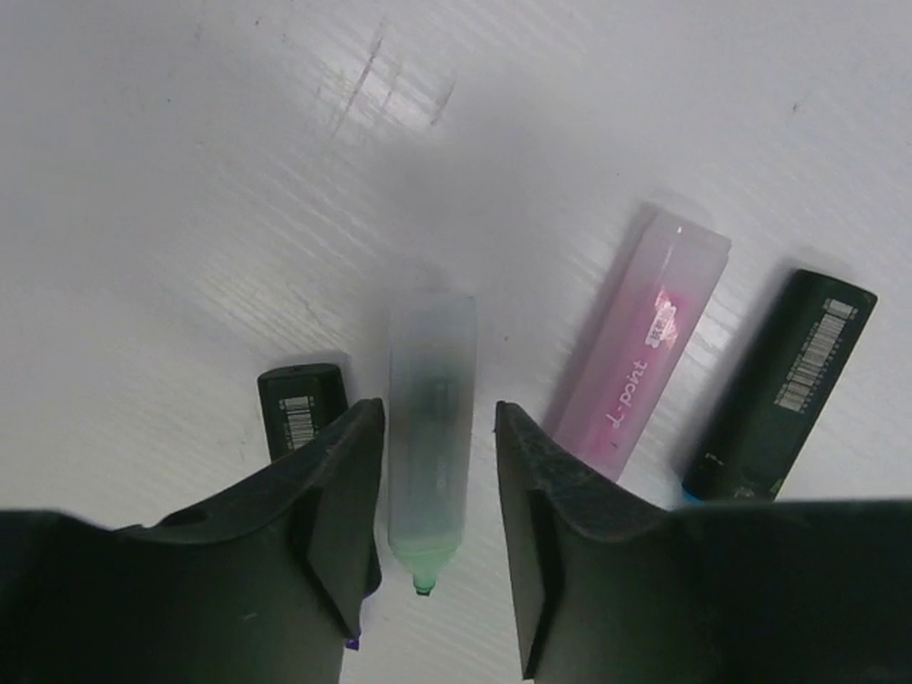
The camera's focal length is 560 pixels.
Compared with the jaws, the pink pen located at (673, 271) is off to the right.
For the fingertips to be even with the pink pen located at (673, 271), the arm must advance 1 inch.
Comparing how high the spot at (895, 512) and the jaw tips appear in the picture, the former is lower.
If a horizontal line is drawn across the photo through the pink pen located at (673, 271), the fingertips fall below it.
